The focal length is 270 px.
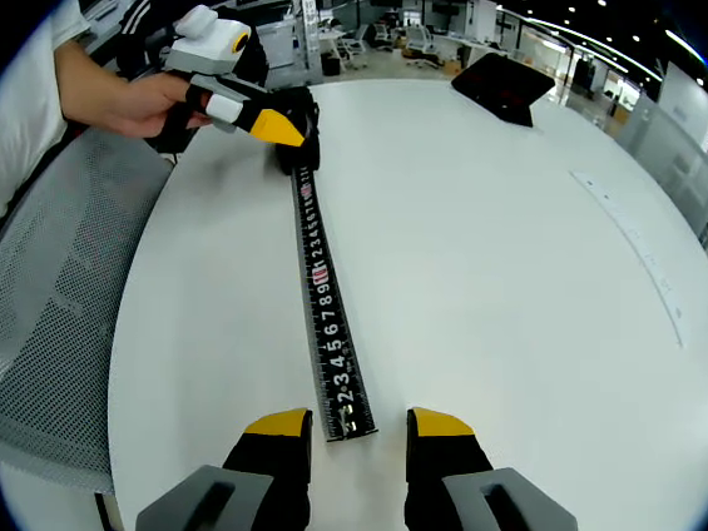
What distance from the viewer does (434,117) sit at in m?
0.349

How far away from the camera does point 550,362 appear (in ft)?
0.449

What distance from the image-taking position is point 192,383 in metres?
0.141

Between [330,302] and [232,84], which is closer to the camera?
[330,302]

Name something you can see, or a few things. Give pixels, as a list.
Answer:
- mesh chair [43,323]

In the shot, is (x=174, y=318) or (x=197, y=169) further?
(x=197, y=169)

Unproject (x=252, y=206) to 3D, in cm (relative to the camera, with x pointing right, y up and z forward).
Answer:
(-9.8, 5.8, 23.9)

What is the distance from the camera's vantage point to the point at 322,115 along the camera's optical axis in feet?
1.193

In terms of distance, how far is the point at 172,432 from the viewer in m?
0.119

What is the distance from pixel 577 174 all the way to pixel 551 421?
0.350 metres

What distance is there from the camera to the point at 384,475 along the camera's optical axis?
0.108m

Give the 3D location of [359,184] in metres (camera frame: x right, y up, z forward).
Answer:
(0.005, 0.077, 0.246)

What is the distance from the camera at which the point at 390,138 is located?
0.303m

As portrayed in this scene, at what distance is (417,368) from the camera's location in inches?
5.70

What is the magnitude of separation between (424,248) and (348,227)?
62mm

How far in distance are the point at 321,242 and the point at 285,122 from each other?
10.8cm

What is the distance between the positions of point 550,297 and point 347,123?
12.85 inches
